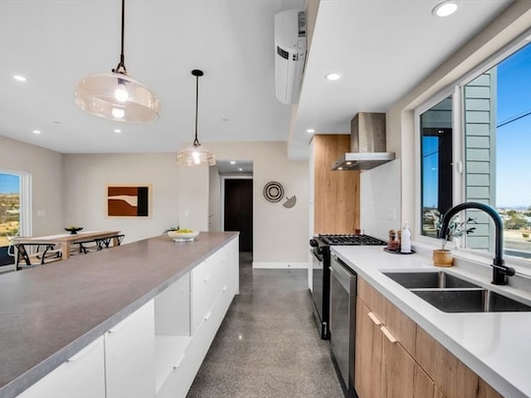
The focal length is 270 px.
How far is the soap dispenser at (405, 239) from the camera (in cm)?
203.3
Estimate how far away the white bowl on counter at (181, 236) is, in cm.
271.9
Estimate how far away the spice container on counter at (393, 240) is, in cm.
212.3
